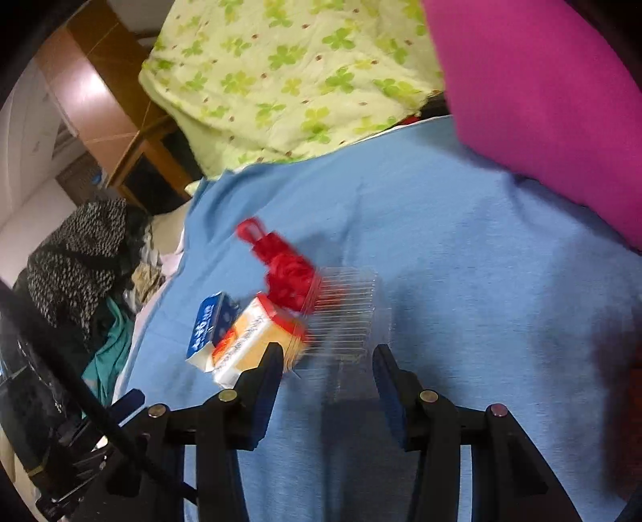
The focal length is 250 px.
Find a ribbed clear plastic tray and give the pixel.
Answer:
(345, 313)

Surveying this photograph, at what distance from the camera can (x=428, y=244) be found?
0.712ft

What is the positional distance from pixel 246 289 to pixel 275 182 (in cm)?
33.8

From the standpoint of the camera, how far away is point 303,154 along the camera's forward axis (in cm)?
64.8

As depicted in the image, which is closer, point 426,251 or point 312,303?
point 426,251

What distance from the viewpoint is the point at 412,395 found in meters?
0.076

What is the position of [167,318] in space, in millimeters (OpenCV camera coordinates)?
(-320, 71, 426)

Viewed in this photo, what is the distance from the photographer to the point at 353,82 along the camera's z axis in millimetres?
546

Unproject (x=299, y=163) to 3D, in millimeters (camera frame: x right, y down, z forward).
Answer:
(-67, -307, 579)

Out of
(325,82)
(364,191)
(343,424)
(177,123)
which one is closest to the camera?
(343,424)

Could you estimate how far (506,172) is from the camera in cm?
21.6

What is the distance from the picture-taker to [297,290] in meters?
0.241

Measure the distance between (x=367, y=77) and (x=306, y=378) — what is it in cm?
76.3

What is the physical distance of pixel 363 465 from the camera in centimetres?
13.4

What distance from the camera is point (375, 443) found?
0.141 meters

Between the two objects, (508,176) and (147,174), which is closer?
(508,176)

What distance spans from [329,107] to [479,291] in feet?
2.220

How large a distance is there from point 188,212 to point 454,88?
655 mm
